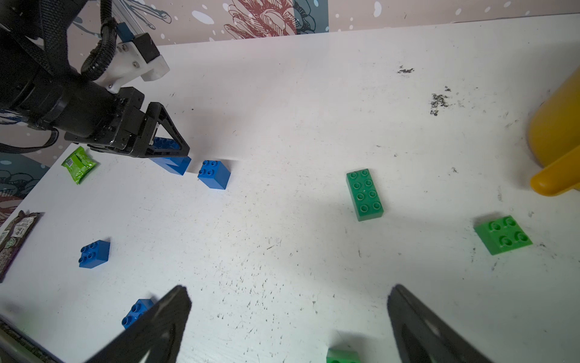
**Question:** If this picture were rotated 180 degrees, would the small blue brick at pixel column 93, row 252 end up to the right or left of the green oblong studded brick at pixel column 367, row 203?
**Answer:** right

**Question:** If the small blue brick at pixel column 93, row 252 were pushed directly toward the centre of the photo, which way would it move in the image, left or right?
**Answer:** right

